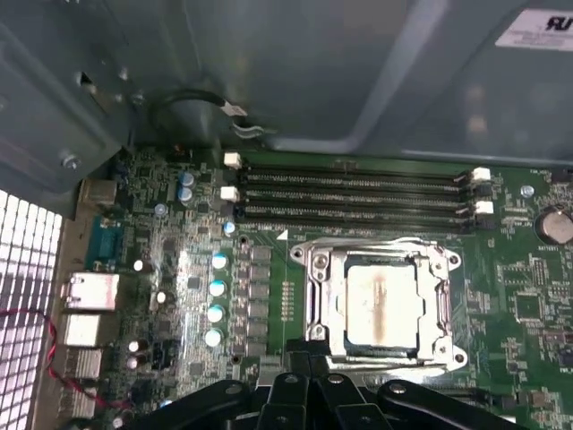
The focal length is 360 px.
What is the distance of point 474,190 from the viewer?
212mm

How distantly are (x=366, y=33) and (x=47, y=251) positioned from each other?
0.165 meters

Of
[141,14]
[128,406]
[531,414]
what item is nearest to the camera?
[141,14]

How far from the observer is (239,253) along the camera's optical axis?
0.685 feet

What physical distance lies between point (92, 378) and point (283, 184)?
14.6 centimetres

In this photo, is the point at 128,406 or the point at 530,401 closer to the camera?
the point at 128,406

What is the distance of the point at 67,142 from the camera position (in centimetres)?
13.9

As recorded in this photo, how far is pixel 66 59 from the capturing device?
4.68 inches

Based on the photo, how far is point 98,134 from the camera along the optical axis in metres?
0.151

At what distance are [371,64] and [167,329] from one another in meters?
0.170

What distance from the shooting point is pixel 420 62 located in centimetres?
14.1

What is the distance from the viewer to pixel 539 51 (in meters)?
0.131

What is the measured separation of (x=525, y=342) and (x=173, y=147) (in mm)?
239

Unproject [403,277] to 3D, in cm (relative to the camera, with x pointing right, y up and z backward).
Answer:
(6.7, -3.3, -20.4)

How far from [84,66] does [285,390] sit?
132 millimetres

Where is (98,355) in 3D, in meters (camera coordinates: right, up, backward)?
(-0.096, -0.069, -0.179)

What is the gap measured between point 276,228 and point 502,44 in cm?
14.0

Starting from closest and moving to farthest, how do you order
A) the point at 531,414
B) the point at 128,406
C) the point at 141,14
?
the point at 141,14 → the point at 128,406 → the point at 531,414

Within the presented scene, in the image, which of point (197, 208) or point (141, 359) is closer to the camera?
point (141, 359)

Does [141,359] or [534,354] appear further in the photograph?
[534,354]

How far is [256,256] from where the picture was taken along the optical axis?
20.3 centimetres

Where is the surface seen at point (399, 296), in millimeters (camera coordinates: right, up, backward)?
(65, -44, -201)

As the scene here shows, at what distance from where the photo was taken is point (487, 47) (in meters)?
0.131
